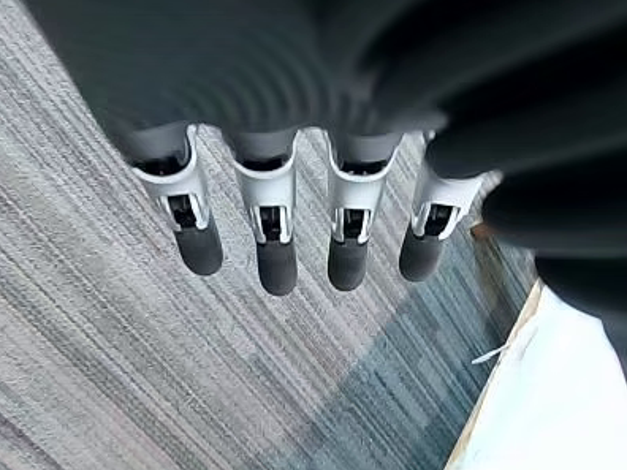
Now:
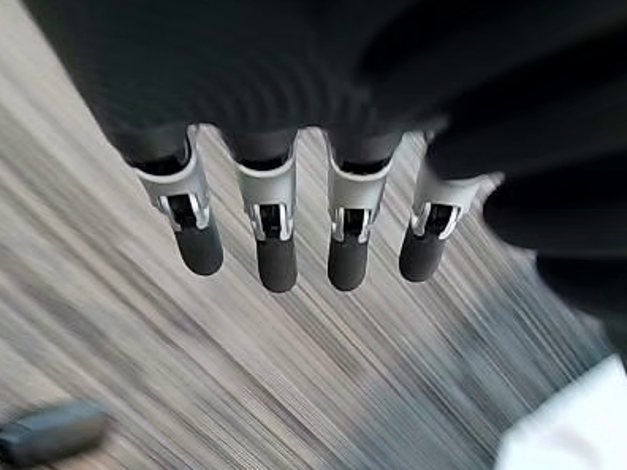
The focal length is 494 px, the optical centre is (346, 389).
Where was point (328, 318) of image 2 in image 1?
[168, 416]
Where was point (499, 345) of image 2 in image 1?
[345, 442]
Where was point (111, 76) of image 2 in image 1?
on the gripper
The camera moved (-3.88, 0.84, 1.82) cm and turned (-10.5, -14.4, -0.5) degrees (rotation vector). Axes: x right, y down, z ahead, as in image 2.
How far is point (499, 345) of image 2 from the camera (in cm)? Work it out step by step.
Same point in image 1: (345, 442)
Lens distortion: small
Without the rotation = (345, 442) rotated by (10.5, 14.4, 0.5) degrees = (472, 351)
Shift in x = 472 - 499 = -27 px
Pixels from centre = 472 - 346 = 126 px
Depth = (focal length * move right - pixels from centre * move ahead) / shift = (494 * (-3.88) - 126 * 1.82) / (-27) = (-1916.72 - 229.32) / (-27) = -2146.04 / (-27) = 79.5 cm
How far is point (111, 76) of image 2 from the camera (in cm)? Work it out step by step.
Same point in image 1: it moves with the camera, so can't triangulate
Estimated depth: about 6.6 cm
